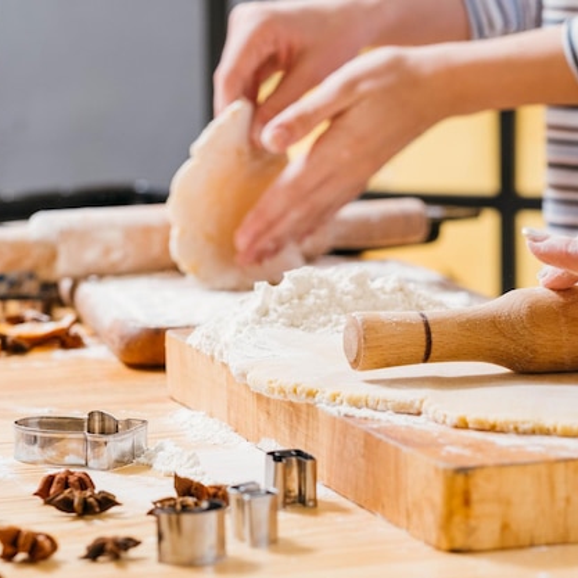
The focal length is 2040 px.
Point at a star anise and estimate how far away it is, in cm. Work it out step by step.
Position in the image: (82, 502)
Edge pixels: (46, 501), (119, 502)
Apparent span = √((119 - 46)² + (502 - 501)²) = 73 px
Real span ≈ 3.5 cm
Depth = focal length × real span / apparent span = 2040 × 3.5 / 73 = 97.8 cm
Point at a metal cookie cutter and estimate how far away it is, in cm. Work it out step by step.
Position in the image: (81, 440)
Edge pixels: (15, 440), (146, 441)
Apparent span = √((146 - 15)² + (441 - 440)²) = 131 px
Real span ≈ 6.6 cm
Depth = focal length × real span / apparent span = 2040 × 6.6 / 131 = 102.8 cm
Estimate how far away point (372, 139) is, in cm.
143.7
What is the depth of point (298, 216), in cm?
147.0
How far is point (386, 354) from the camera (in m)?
1.03
